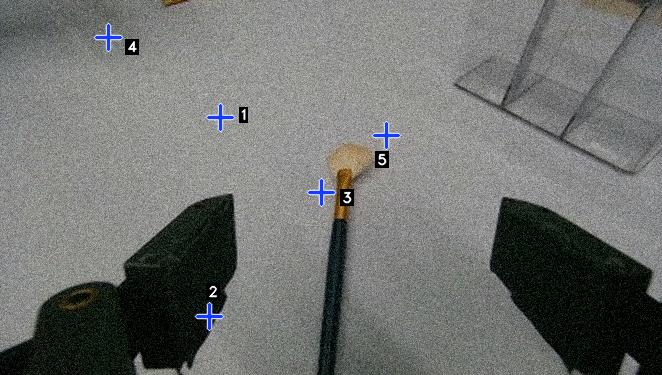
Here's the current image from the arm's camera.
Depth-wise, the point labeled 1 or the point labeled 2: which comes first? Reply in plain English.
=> Between the point labeled 1 and the point labeled 2, the one more in the foreground is the point labeled 2.
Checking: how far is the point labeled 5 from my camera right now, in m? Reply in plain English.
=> In camera coordinates, the point labeled 5 has a depth of 0.218 metres.
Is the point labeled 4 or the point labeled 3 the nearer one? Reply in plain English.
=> In the depth comparison of the point labeled 4 and the point labeled 3, the closer one is the point labeled 3.
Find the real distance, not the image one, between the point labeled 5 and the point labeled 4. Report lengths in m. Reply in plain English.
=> In the real scene, the point labeled 5 and the point labeled 4 are separated by 0.300 metres, point to point.
